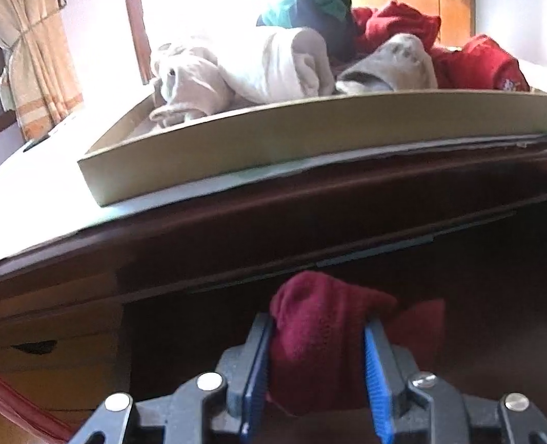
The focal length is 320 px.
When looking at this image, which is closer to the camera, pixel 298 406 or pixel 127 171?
pixel 298 406

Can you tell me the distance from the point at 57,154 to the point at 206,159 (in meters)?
0.237

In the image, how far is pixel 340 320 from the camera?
94 millimetres

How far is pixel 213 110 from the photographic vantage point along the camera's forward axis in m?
0.192

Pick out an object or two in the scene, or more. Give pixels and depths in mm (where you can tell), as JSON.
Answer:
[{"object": "dark red rolled underwear", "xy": [326, 349], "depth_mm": 91}, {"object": "open dark wooden drawer", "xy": [480, 282]}, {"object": "shallow beige tray", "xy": [326, 138], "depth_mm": 125}]

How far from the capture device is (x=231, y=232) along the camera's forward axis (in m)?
0.122

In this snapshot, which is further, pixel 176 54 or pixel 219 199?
pixel 176 54

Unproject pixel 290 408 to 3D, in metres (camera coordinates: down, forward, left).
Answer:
(0.064, 0.094, -0.004)

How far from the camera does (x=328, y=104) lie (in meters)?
0.117

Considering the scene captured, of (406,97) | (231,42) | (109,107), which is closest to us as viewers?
(406,97)

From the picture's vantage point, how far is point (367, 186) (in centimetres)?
11.9

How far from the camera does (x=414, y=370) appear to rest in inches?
2.88

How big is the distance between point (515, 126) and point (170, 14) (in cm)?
112.2

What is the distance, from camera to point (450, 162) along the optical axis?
0.120m

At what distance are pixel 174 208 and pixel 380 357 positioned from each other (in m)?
0.091

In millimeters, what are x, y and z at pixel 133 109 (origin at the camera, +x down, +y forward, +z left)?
(-79, 194, 100)

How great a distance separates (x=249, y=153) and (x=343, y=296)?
6.8 centimetres

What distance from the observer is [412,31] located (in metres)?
0.160
